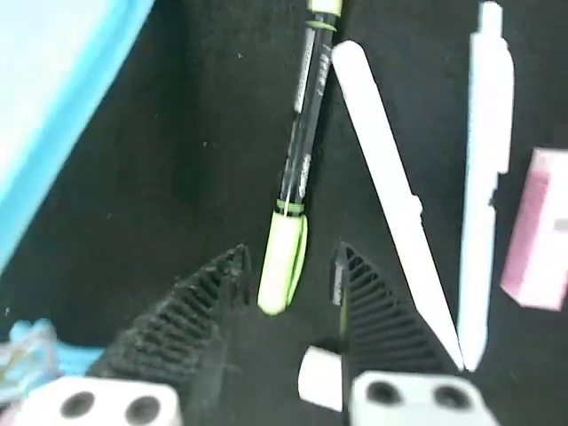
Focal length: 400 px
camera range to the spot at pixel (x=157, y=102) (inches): 6
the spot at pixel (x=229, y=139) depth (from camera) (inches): 7
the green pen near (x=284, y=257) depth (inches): 7
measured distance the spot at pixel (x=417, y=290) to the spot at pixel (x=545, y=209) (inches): 2
